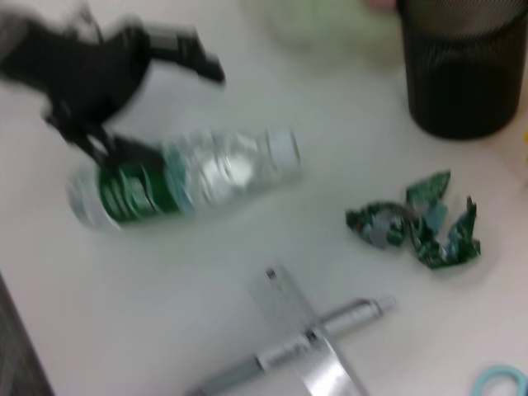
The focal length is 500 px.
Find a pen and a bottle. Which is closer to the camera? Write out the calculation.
Pen: at (360, 313), depth ≈ 31.9 cm
Bottle: at (211, 169), depth ≈ 37.4 cm
Depths: 31.9 < 37.4
Closer to the camera: pen
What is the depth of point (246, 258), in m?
0.373
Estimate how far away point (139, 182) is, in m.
0.374
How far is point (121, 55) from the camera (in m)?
0.352
